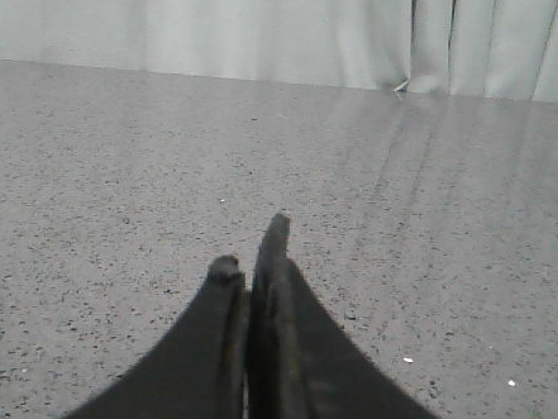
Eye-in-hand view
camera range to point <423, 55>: 793 mm.
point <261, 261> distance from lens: 125 mm.
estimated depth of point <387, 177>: 499 mm.
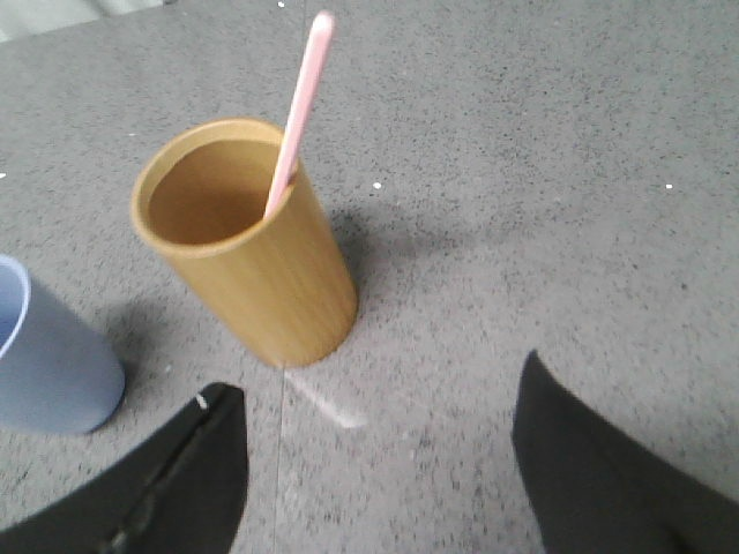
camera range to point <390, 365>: 340 mm.
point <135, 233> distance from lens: 446 mm.
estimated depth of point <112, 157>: 502 mm.
